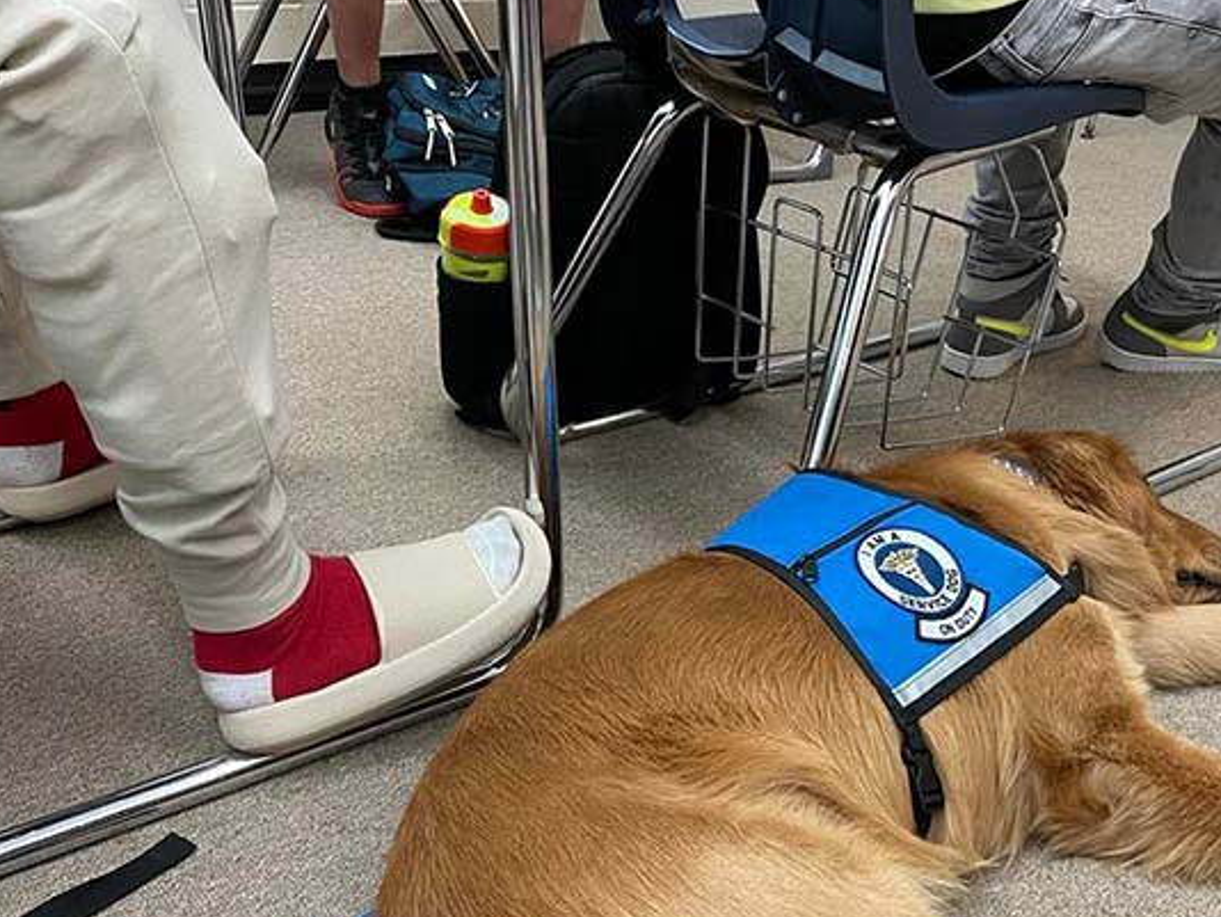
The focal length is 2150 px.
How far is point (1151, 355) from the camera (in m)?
2.749
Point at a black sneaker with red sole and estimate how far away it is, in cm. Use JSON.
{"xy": [360, 154], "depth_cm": 325.1}
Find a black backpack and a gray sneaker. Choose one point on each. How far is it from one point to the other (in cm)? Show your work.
Black backpack: at (639, 259), depth ≈ 245.6 cm
Gray sneaker: at (1199, 339), depth ≈ 275.4 cm
Gap in the image plane ≈ 69.8 cm
Depth gap = 275.4 − 245.6 = 29.8 cm
Distance = √(gap in the image plane² + depth gap²) = √(69.8² + 29.8²) = 75.9 cm
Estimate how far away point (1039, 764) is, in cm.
189.7
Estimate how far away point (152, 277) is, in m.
1.712
